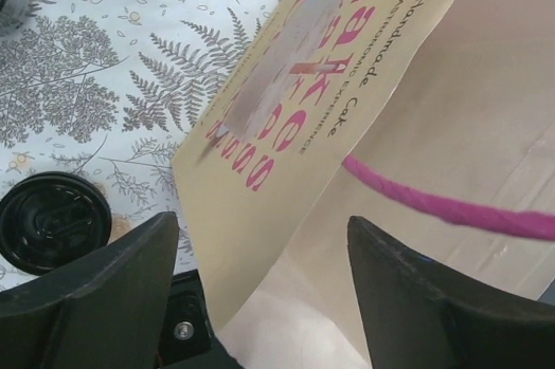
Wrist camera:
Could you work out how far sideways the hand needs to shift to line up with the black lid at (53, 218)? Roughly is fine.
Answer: 18 centimeters to the left.
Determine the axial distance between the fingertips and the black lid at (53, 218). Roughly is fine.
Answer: About 11 centimeters.
